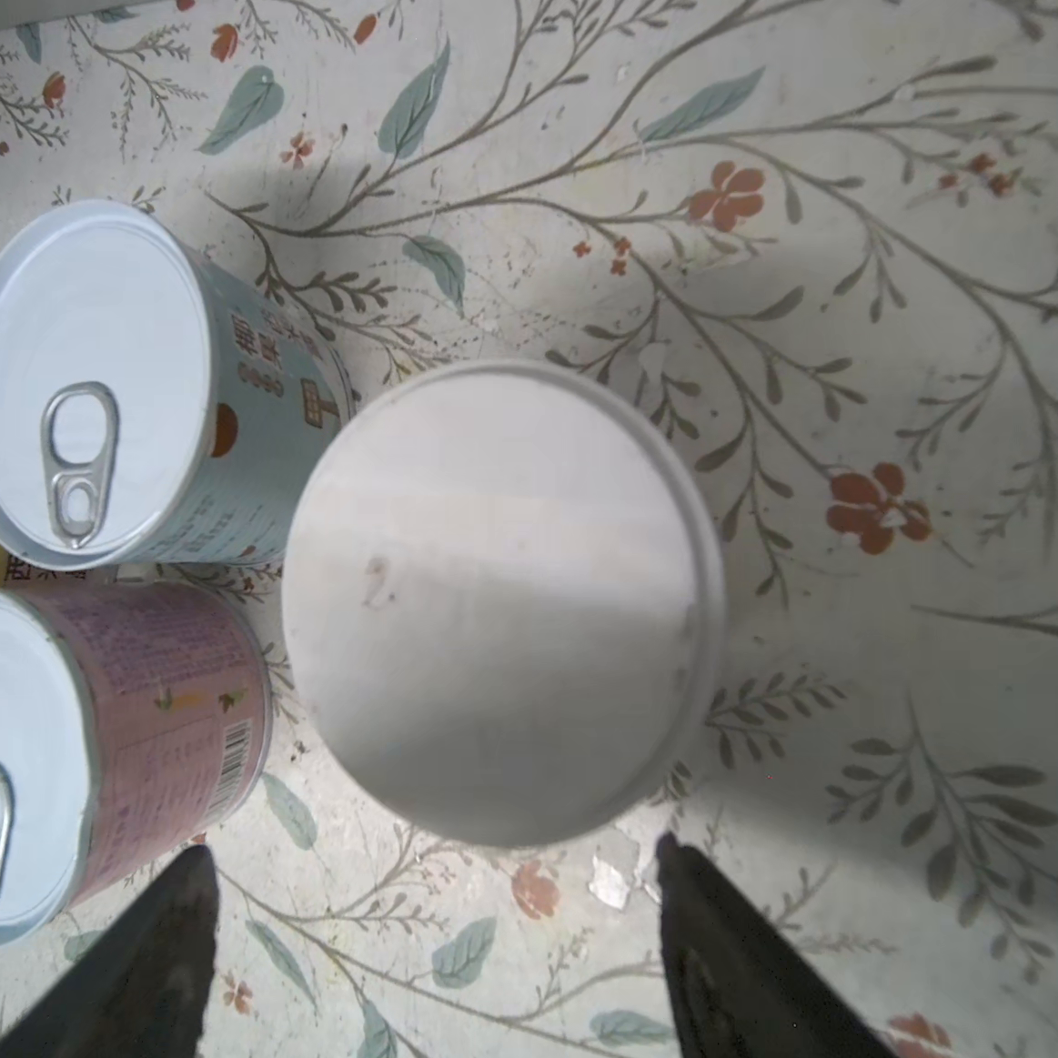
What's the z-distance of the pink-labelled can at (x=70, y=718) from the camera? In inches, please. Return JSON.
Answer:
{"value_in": 5}
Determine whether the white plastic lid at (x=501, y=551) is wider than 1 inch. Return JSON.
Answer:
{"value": true}
